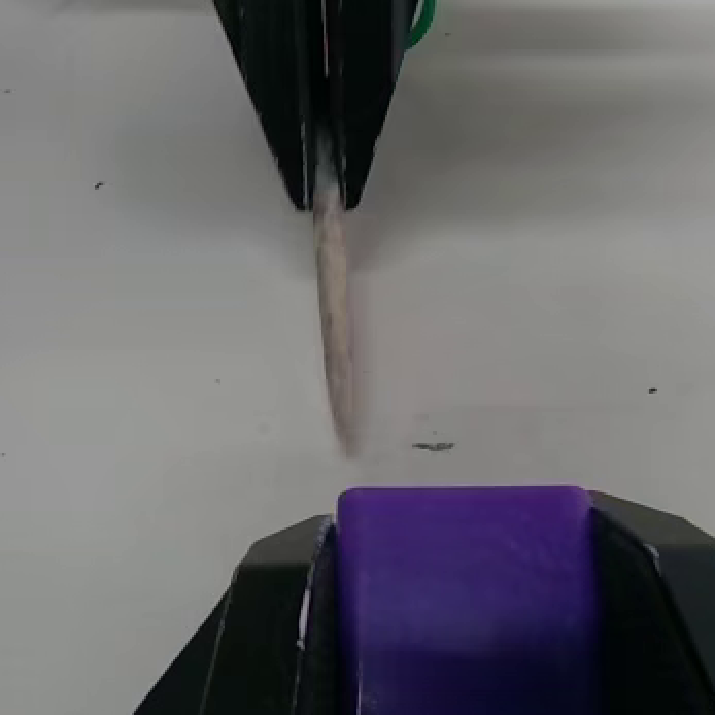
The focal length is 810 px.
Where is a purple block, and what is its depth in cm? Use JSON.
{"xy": [468, 586], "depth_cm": 8.3}
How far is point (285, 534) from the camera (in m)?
0.088
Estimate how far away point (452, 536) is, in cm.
8.6
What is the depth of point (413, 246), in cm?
13.4
